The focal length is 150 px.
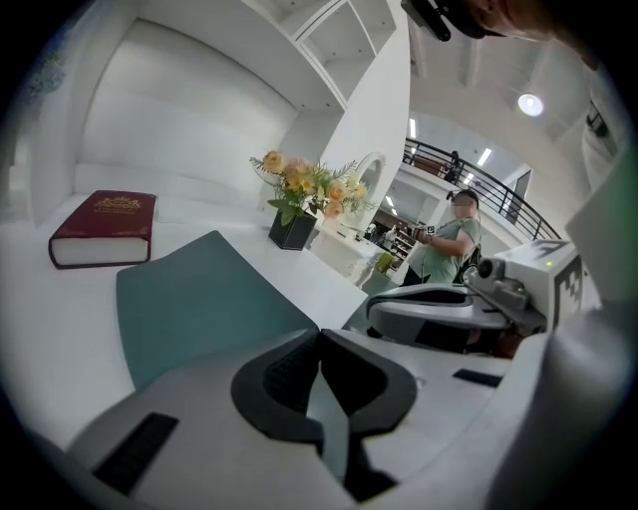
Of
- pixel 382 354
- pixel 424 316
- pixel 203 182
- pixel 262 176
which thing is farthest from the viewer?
pixel 262 176

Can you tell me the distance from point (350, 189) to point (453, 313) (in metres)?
0.274

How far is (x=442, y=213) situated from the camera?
3.031 meters

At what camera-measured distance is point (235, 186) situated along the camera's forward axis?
538 millimetres

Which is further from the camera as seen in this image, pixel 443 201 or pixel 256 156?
pixel 443 201

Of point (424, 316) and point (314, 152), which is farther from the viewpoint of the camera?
point (314, 152)

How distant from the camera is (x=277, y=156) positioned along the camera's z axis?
233mm

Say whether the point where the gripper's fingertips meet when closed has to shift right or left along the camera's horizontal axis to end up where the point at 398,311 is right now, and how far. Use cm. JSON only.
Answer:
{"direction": "right", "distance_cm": 4.8}

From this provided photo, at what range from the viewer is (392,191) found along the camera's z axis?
4.271m

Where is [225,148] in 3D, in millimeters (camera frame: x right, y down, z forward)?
(-334, -381, 423)

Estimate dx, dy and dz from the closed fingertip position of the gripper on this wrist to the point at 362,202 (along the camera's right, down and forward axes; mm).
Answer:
(84, -165, 195)

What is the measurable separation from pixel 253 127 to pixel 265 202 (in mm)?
315

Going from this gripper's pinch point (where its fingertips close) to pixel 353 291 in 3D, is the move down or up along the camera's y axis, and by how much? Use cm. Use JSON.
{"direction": "down", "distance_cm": 5.1}

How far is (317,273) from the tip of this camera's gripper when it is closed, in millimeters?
300

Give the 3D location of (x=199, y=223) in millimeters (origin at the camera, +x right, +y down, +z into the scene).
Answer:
(-304, -80, 322)

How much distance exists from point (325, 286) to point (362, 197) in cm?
22.5

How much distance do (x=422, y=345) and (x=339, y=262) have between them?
0.991m

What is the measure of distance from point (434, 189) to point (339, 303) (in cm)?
436.2

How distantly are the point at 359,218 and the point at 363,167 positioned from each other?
592mm

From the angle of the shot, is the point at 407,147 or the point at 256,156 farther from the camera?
the point at 407,147

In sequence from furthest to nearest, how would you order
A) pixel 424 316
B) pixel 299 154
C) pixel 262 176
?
1. pixel 262 176
2. pixel 299 154
3. pixel 424 316

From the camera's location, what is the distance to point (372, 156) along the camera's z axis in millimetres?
1128

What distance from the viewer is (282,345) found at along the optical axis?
3.05 inches

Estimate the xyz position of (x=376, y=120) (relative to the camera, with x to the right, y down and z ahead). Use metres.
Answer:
(0.443, -1.050, 0.894)

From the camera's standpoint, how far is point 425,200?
3.593 metres

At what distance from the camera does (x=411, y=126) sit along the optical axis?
10.743 ft

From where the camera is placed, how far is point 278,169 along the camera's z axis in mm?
240
